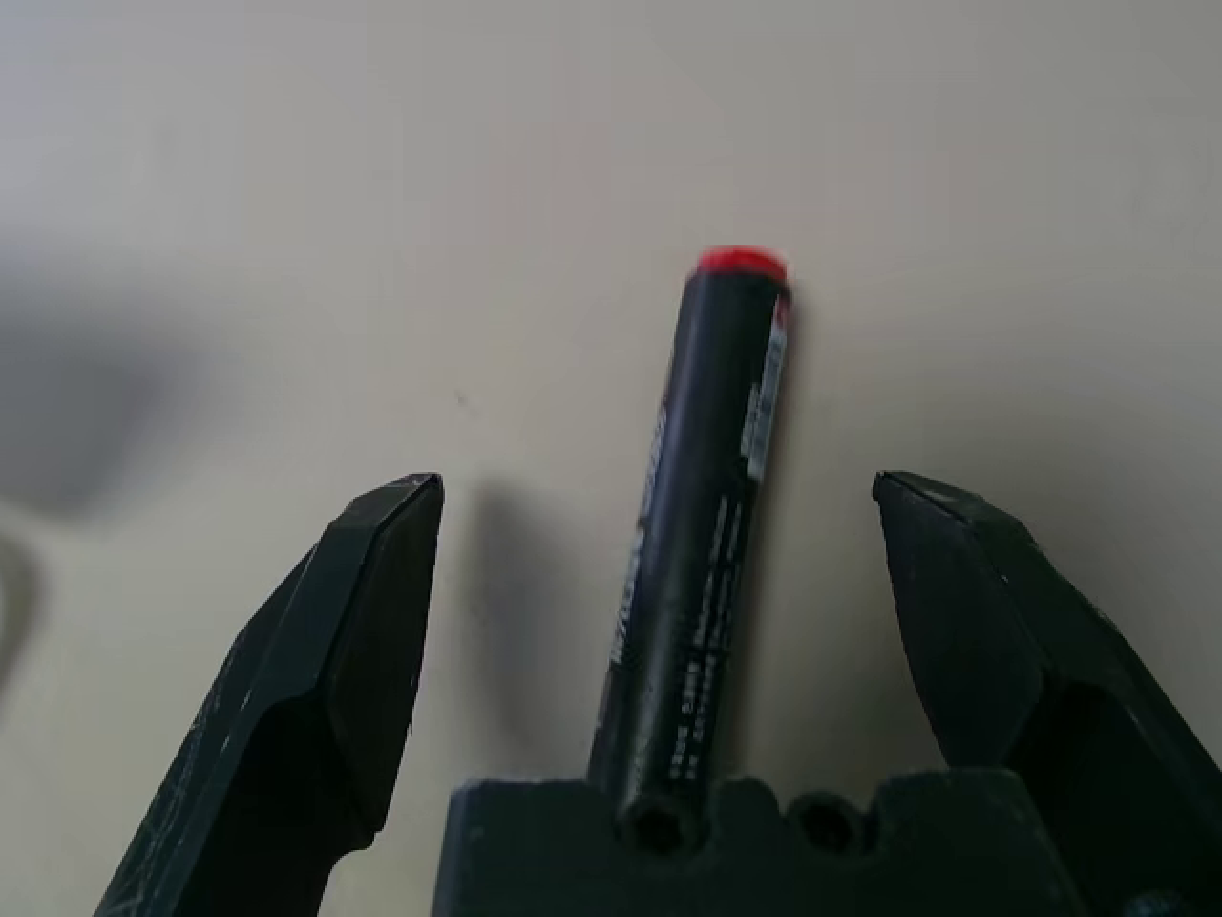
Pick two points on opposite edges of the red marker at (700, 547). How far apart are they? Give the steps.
Actual span ≈ 1.7 cm
Edge pixels: (637, 535), (746, 556)
Span in pixels = √((746 - 637)² + (556 - 535)²) = 111 px
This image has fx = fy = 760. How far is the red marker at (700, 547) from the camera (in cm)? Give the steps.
Distance from the camera = focal length × actual span / span in pixels = 760 × 1.7 / 111 = 11.6 cm
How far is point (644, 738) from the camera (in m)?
0.107
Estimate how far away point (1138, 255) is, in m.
0.119
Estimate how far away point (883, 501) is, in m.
0.115
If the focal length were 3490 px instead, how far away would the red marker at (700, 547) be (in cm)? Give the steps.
Distance from the camera = focal length × actual span / span in pixels = 3490 × 1.7 / 111 = 53.5 cm
